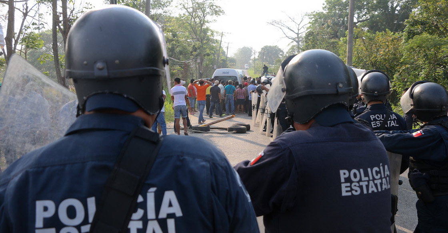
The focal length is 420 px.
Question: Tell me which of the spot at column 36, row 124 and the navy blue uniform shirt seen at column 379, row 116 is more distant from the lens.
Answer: the navy blue uniform shirt seen at column 379, row 116

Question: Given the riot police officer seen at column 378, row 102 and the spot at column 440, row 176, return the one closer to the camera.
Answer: the spot at column 440, row 176

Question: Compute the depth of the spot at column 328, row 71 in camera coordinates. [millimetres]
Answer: 2408 millimetres

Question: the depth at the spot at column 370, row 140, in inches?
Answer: 90.2 inches

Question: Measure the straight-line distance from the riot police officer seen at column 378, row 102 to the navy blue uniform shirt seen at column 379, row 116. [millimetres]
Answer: 153 millimetres

